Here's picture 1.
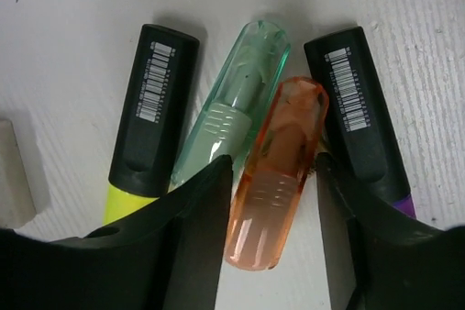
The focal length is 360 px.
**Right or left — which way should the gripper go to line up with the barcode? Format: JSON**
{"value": "right"}

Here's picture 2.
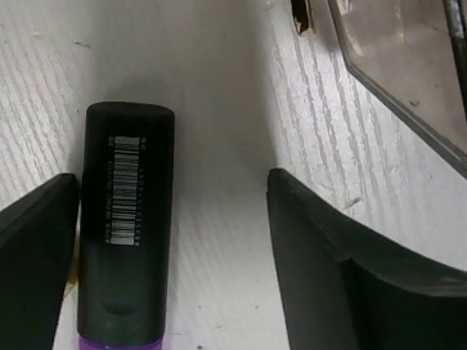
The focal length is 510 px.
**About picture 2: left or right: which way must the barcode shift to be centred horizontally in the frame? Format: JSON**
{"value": "right"}

